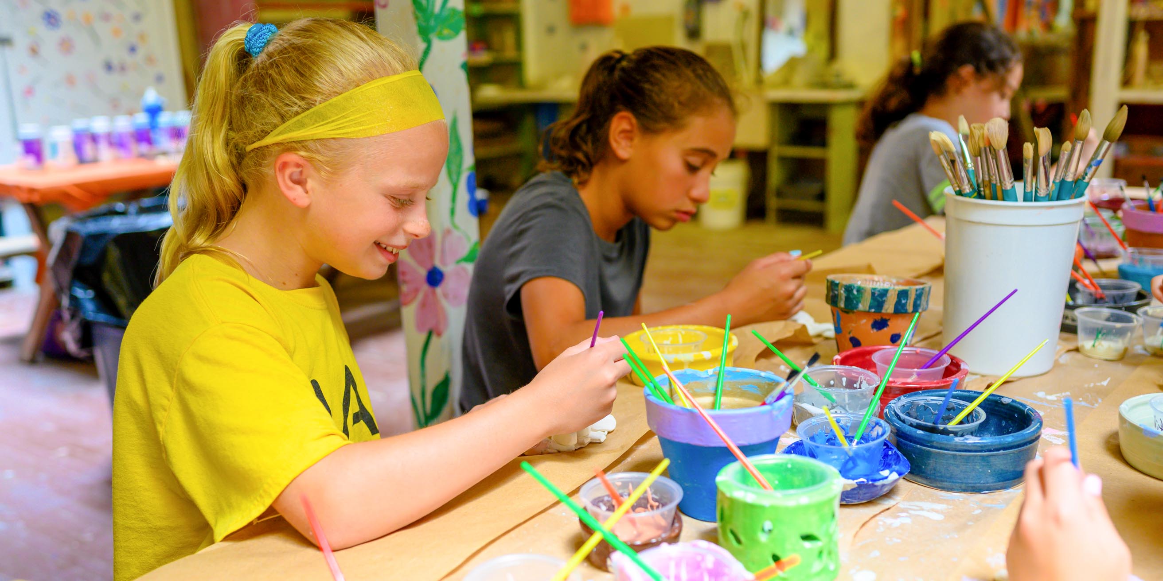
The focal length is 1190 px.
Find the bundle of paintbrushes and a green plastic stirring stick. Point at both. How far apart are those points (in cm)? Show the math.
Bundle of paintbrushes: at (1039, 173), depth ≈ 111.6 cm
Green plastic stirring stick: at (885, 379), depth ≈ 97.7 cm
Offset across the image ≈ 25.7 cm
Depth offset = 111.6 - 97.7 = 13.9 cm
Straight-line distance = √(offset across the image² + depth offset²) = √(25.7² + 13.9²) = 29.2 cm
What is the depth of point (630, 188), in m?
1.532
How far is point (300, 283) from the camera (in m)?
1.109
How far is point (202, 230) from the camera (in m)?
1.065
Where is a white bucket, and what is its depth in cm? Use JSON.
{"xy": [1000, 270], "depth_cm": 115.3}
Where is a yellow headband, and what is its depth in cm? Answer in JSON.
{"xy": [363, 110], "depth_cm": 100.9}
